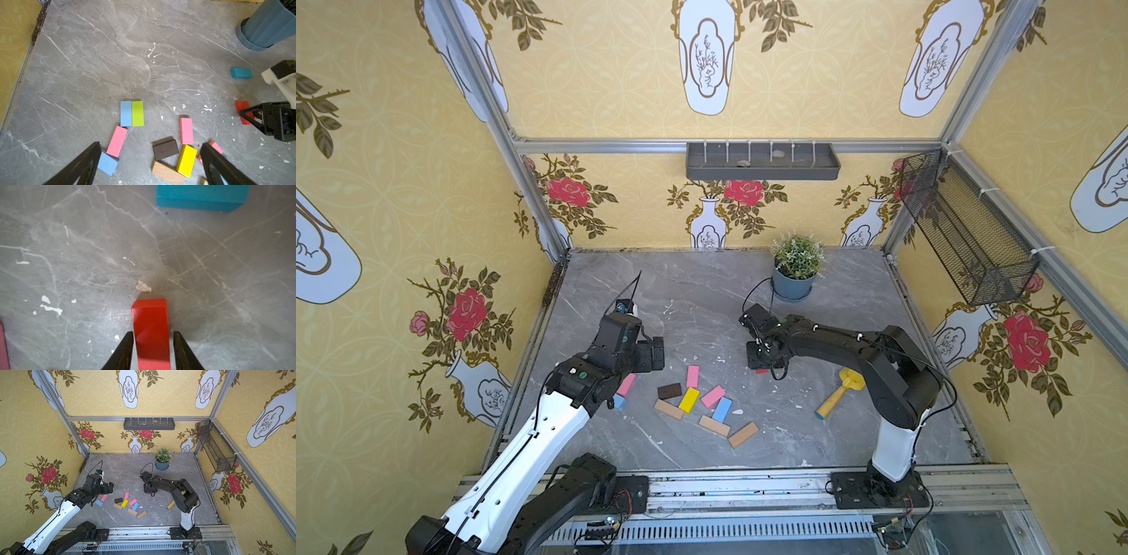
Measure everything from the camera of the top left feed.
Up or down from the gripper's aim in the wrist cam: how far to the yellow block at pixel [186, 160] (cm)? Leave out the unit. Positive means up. -16.7
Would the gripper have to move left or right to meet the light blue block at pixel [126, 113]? left
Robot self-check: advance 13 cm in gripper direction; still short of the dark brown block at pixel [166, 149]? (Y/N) N
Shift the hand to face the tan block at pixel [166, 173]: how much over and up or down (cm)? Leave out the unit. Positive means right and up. 4.1, -18.1
